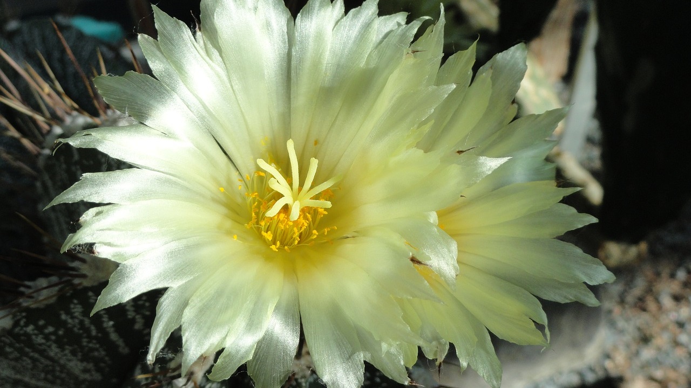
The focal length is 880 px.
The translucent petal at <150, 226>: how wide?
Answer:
about 0.9 cm
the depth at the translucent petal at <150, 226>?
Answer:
about 16.0 cm
